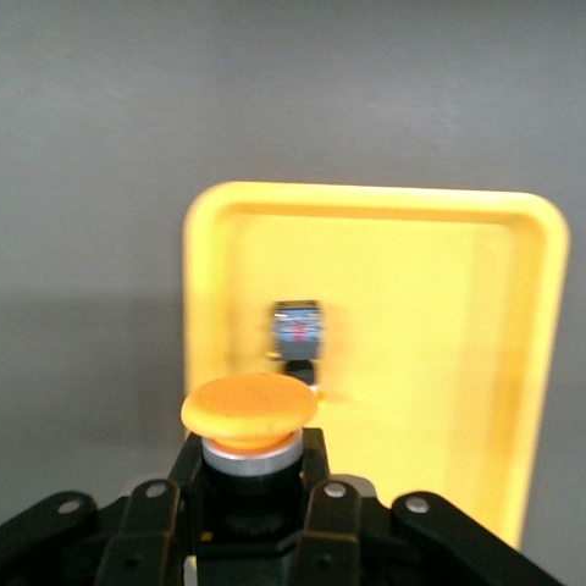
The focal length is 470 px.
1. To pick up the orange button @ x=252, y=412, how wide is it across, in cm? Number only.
3.8
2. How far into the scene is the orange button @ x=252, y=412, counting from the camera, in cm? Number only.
13.2
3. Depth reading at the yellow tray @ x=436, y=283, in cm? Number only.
36.2
